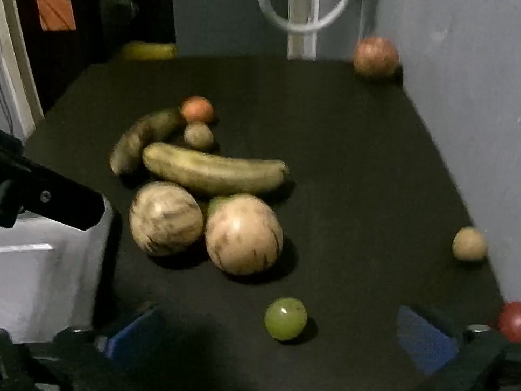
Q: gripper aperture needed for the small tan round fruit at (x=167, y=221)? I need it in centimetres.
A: 5.2 centimetres
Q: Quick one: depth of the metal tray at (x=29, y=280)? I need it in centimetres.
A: 27.1 centimetres
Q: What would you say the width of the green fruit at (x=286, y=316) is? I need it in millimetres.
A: 27 millimetres
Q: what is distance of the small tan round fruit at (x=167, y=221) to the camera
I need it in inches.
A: 10.6 inches
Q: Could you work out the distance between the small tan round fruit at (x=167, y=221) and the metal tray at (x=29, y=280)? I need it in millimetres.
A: 130 millimetres
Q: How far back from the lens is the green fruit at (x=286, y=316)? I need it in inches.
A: 9.3 inches
